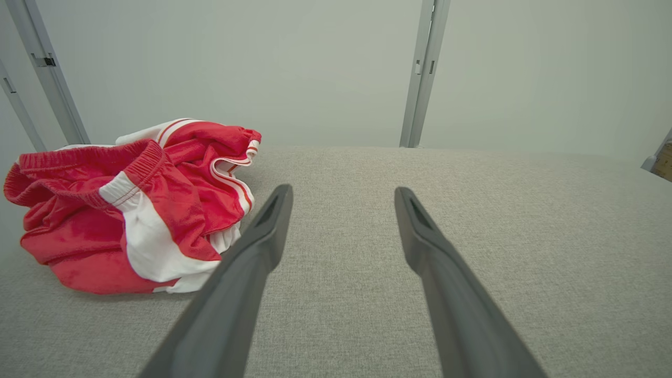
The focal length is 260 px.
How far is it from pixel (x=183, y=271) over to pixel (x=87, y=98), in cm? 60.2 cm.
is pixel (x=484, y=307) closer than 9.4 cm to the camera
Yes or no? Yes.
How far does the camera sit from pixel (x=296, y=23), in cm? 55.0 cm.
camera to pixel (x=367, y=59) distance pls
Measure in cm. 62.4 cm.
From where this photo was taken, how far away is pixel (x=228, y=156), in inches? 11.8 in.
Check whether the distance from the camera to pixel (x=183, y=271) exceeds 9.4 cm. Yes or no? Yes.
